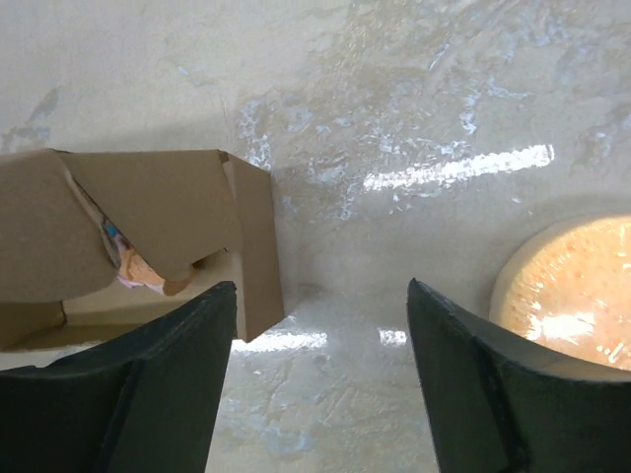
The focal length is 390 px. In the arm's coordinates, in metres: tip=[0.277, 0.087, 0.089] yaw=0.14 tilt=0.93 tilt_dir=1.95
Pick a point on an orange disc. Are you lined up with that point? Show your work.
Orange disc: pixel (572, 297)
Spot straight below the gripper: (361, 275)
Gap right in the picture ≈ 0.096 m
Gap up in the picture ≈ -0.004 m
Picture right, in the arm's axes = (cos(yaw), sin(yaw)) = (cos(0.14), sin(0.14)) = (0.990, 0.140)
Picture up, in the arm's axes = (-sin(yaw), cos(yaw)) = (-0.140, 0.990)
Move = gap right × picture right + gap up × picture up = 0.096 × (0.990, 0.140) + (-0.004) × (-0.140, 0.990) = (0.096, 0.009) m
Goal = tip + move = (0.277, 0.087) + (0.096, 0.009) = (0.373, 0.096) m
Distance to move = √(0.096² + 0.009²) = 0.096 m
Lined up (within 0.02 m)? 0.096 ≥ 0.02, so no
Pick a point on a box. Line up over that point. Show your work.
Box: pixel (159, 217)
Spot straight below the gripper: (361, 275)
Gap right in the picture ≈ -0.050 m
Gap up in the picture ≈ 0.027 m
Picture right, in the arm's axes = (cos(yaw), sin(yaw)) = (cos(0.14), sin(0.14)) = (0.990, 0.140)
Picture up, in the arm's axes = (-sin(yaw), cos(yaw)) = (-0.140, 0.990)
Move = gap right × picture right + gap up × picture up = -0.050 × (0.990, 0.140) + 0.027 × (-0.140, 0.990) = (-0.053, 0.020) m
Goal = tip + move = (0.277, 0.087) + (-0.053, 0.020) = (0.224, 0.107) m
Distance to move = √((-0.053)² + 0.020²) = 0.057 m
Lined up to begin with (within 0.02 m)? 0.057 ≥ 0.02, so no
